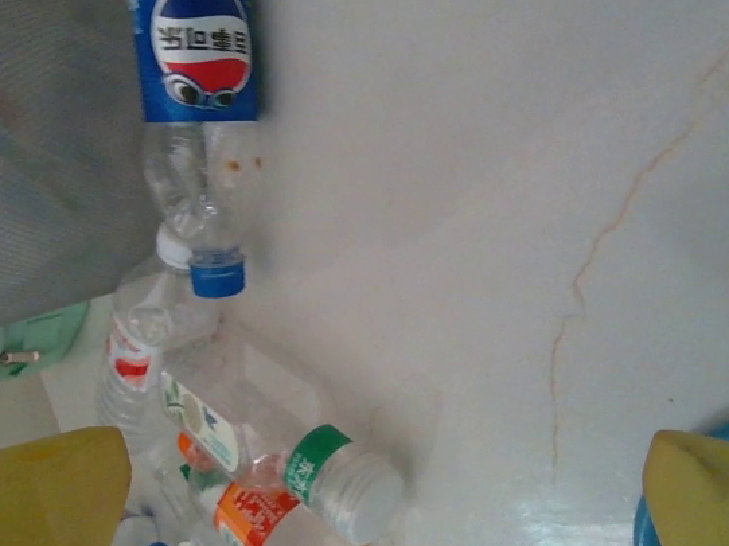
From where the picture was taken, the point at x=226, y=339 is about 36.3 centimetres away.
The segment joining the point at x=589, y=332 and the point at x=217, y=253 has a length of 19.3 centimetres.
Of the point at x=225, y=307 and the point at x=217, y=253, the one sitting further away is the point at x=225, y=307.
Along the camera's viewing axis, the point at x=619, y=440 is 18.8 centimetres out.
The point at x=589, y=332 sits 18.7 centimetres from the camera.
